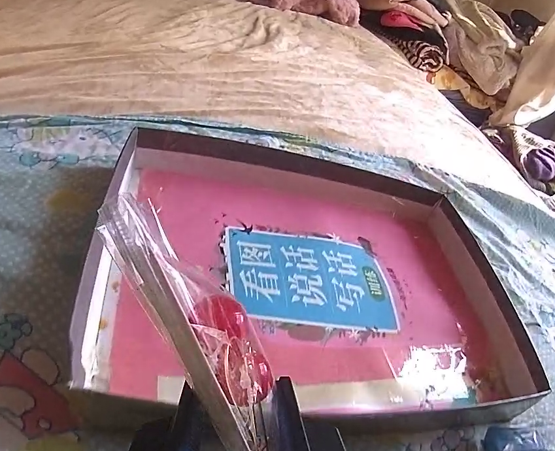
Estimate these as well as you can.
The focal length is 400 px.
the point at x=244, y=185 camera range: 339 mm
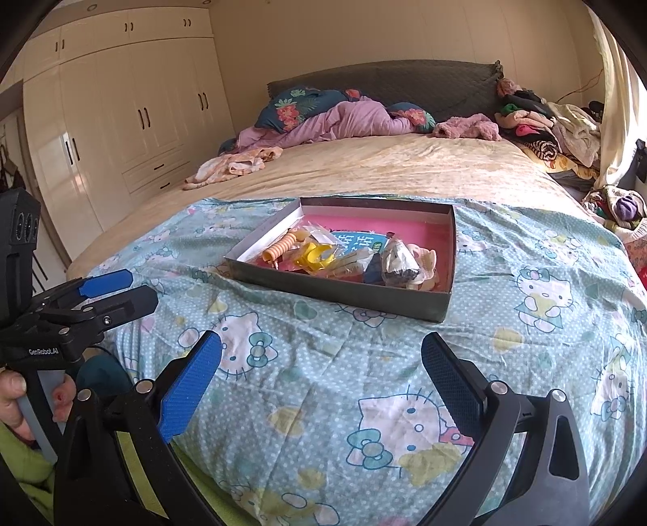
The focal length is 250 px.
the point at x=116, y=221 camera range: 1589 mm
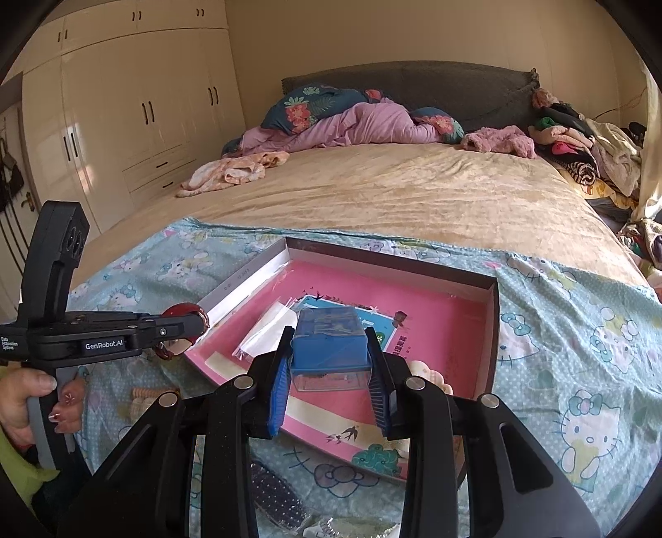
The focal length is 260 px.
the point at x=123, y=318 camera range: 170 mm
